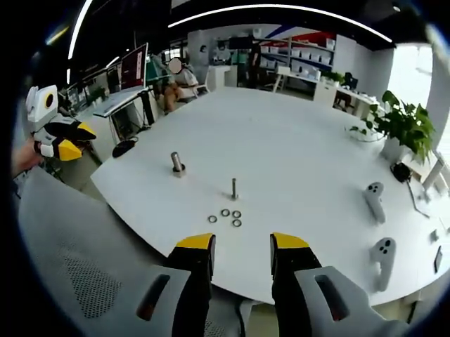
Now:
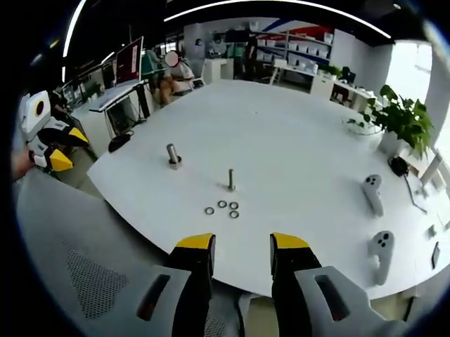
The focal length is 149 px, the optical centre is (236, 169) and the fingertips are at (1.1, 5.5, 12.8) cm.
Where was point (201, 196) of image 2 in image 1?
[204, 205]
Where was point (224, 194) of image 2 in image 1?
[227, 203]
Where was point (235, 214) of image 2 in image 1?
[237, 223]
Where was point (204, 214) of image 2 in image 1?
[207, 222]
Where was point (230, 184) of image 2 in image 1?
[233, 193]
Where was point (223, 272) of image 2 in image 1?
[224, 276]
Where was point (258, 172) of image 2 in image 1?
[261, 180]
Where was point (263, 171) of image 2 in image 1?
[266, 180]
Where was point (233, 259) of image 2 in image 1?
[234, 266]
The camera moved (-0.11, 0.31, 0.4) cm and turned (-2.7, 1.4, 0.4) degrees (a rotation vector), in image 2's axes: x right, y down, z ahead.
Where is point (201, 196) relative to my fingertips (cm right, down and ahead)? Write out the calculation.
In image 1: (204, 205)
Lens distortion: small
Corrected for the turn = (204, 205) rotated by (2.7, -1.4, -0.4) degrees = (201, 198)
Shift in y = 198 − 196 = 2 px, too small to triangulate
Depth by eye ≈ 30.3 cm
Right of the camera ≈ -7.3 cm
Down from the camera ≈ 5.8 cm
From the fingertips = (right, down, depth) − fingertips = (-7.3, 5.8, 30.3) − (1.1, 5.5, 12.8) = (-8.4, 0.3, 17.5) cm
Between the fingers? no
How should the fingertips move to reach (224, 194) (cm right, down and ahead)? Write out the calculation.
In image 1: (227, 203)
Lens distortion: small
Corrected for the turn = (227, 203) rotated by (2.7, -1.4, -0.4) degrees = (224, 196)
Shift in y = 196 − 194 = 2 px, too small to triangulate
Depth by eye ≈ 30.8 cm
Right of the camera ≈ -2.5 cm
Down from the camera ≈ 5.4 cm
From the fingertips = (right, down, depth) − fingertips = (-2.5, 5.4, 30.8) − (1.1, 5.5, 12.8) = (-3.6, -0.1, 18.0) cm
Between the fingers? no
